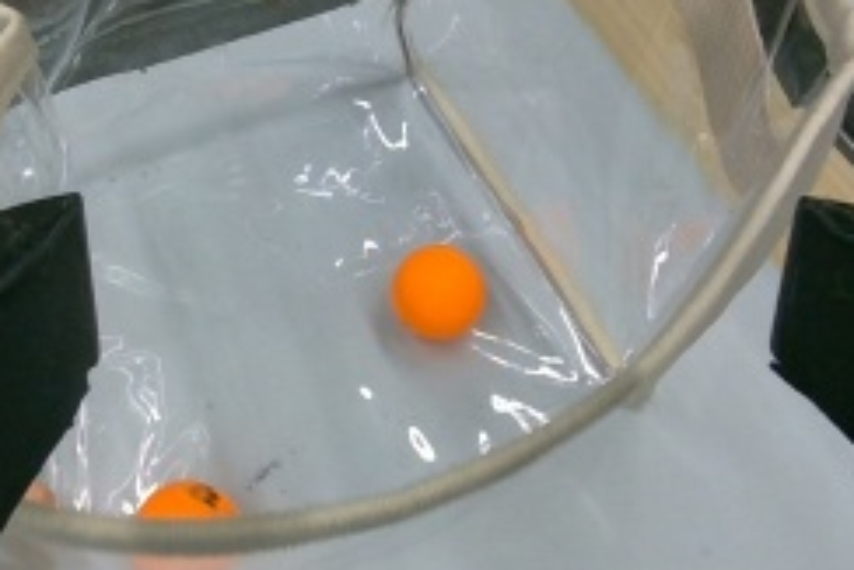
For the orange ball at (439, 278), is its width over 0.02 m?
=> yes
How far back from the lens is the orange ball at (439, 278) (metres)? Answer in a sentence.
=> From the viewpoint of this photo, the orange ball at (439, 278) is 0.327 m away.
